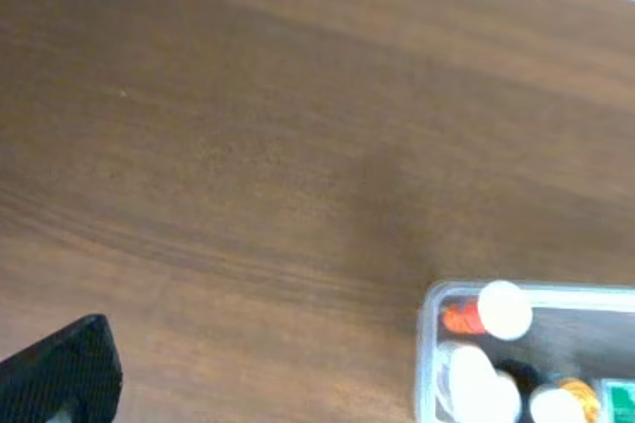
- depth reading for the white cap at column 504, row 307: 37.9 centimeters
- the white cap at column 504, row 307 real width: 3.7 centimeters
